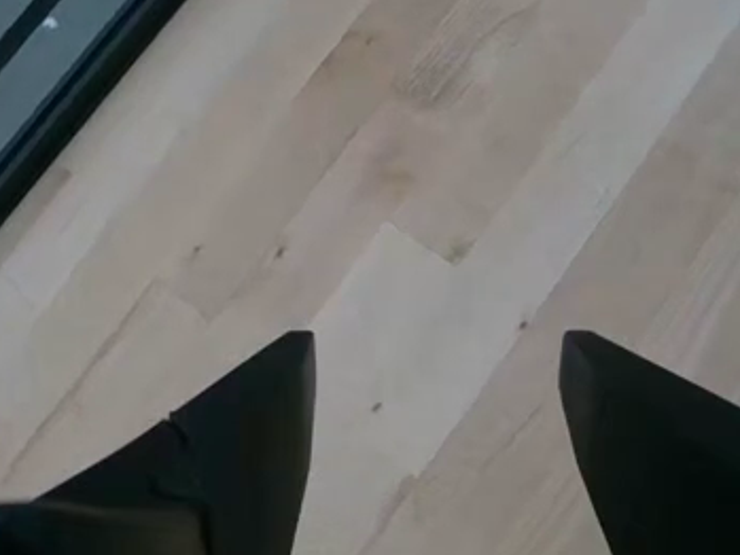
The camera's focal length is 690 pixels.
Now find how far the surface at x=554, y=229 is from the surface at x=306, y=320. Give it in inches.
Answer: 5.5 inches
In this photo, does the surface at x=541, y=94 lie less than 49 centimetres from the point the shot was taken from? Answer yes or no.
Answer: yes
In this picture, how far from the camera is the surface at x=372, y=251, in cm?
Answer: 37.1 centimetres
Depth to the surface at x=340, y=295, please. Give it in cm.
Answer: 37.0 centimetres
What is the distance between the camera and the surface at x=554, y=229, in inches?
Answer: 13.8 inches
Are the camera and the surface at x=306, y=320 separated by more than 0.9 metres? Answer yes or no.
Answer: no
